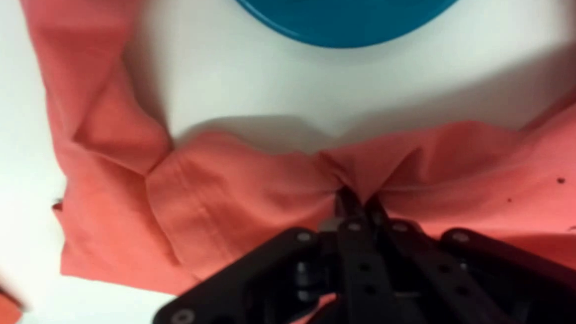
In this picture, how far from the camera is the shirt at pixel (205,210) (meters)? 0.178
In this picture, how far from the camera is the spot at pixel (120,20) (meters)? 0.138
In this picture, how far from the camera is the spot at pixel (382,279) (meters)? 0.093
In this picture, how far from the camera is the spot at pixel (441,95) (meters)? 0.149
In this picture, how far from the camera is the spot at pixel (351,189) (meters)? 0.158
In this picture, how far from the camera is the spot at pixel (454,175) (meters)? 0.151
